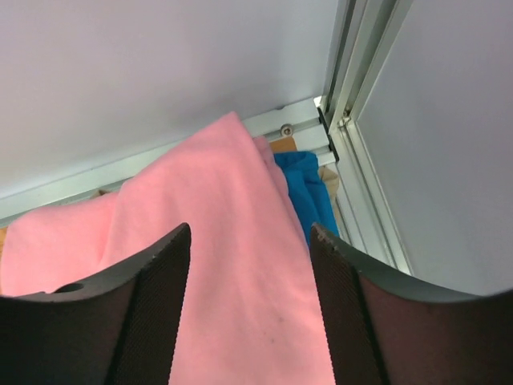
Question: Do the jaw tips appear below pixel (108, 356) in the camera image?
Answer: no

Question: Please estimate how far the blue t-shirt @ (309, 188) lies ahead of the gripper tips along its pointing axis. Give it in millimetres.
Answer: about 66 millimetres

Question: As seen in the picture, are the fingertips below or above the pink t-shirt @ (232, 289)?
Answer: above

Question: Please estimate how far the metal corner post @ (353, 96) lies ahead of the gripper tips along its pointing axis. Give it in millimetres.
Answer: about 152 millimetres

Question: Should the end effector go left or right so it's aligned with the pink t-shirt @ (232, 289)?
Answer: left

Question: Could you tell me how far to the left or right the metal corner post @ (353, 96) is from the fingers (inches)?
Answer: 3.4 inches to the right

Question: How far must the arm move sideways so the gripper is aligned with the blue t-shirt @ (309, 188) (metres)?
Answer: 0.042 metres to the right

